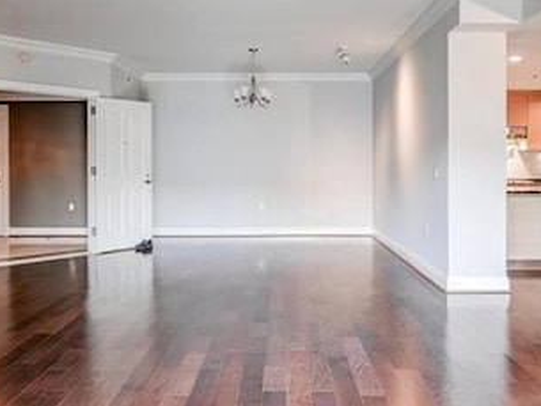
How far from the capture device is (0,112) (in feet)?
31.4

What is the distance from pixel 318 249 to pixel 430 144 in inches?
107

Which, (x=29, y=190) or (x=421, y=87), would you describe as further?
(x=29, y=190)

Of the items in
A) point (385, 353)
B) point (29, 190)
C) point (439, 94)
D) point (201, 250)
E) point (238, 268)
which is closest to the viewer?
point (385, 353)

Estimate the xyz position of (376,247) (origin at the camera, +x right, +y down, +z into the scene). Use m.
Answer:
(1.54, 0.62, 8.25)

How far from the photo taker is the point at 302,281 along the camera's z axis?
5.86 meters

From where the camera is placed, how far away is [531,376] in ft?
10.5

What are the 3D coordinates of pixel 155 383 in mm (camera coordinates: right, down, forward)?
(-605, 947, 3162)

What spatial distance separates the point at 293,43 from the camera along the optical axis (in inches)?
277

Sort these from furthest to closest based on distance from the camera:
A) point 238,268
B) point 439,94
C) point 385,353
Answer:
point 238,268 → point 439,94 → point 385,353

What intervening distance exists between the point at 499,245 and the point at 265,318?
2.30 meters

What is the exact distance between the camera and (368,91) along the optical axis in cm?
930

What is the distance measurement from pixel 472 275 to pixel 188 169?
5.51 m

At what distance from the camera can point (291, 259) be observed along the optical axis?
23.4 ft

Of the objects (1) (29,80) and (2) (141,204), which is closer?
(1) (29,80)

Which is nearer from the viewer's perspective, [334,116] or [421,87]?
[421,87]

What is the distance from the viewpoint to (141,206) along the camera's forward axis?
836 centimetres

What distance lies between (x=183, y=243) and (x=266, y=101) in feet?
8.06

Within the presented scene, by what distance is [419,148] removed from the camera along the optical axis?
6.23 meters

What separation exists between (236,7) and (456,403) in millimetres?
4071

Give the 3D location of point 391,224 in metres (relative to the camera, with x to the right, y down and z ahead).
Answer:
(1.68, 0.28, 7.93)

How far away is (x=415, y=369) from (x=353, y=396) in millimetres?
562

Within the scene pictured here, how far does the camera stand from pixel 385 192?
828cm
